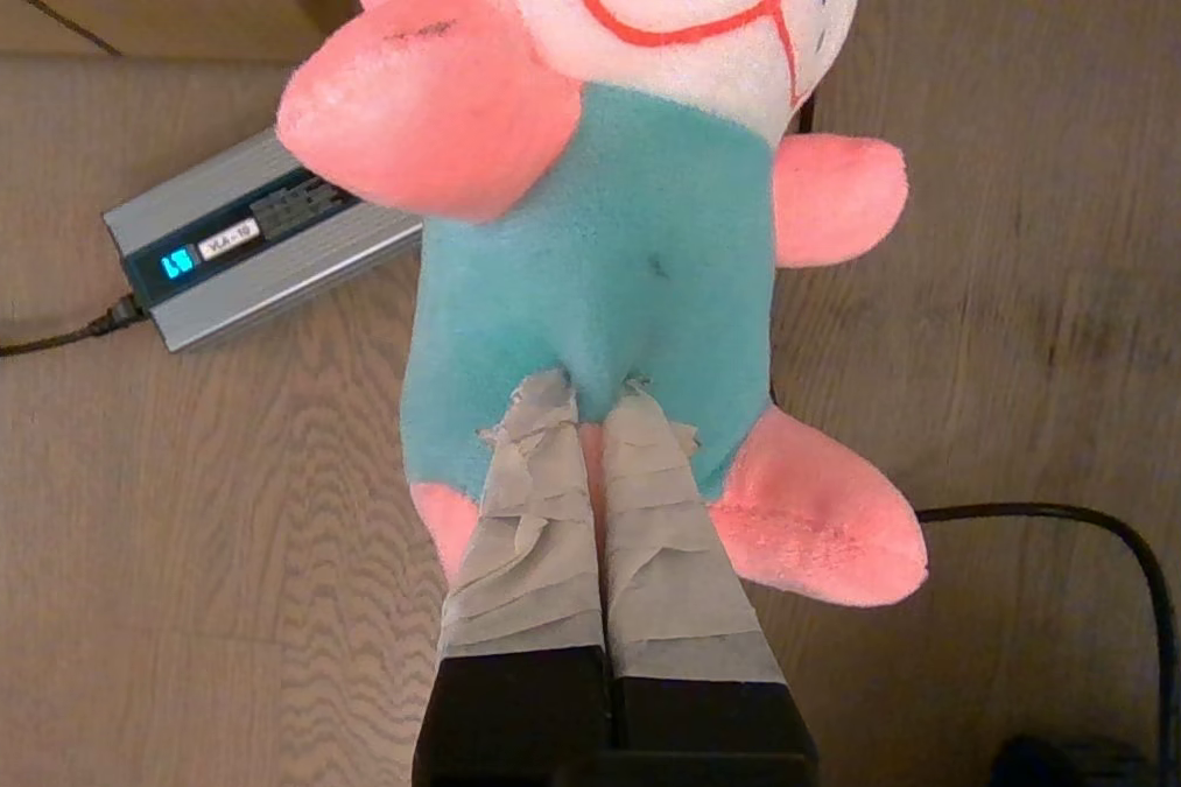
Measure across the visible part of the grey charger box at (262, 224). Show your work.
Actual size ≈ 10.9 cm
Endpoints: (226, 151), (300, 302)
Size in the image = √((300 - 226)² + (302 - 151)²) = 168 px
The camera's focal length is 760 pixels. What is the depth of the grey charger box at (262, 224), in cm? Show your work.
Distance = focal length × actual size / size in the image = 760 × 10.9 / 168 = 49.3 cm
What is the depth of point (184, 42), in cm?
49.5
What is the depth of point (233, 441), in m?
0.58
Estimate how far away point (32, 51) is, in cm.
52.9
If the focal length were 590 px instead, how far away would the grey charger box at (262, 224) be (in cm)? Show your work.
Distance = focal length × actual size / size in the image = 590 × 10.9 / 168 = 38.3 cm
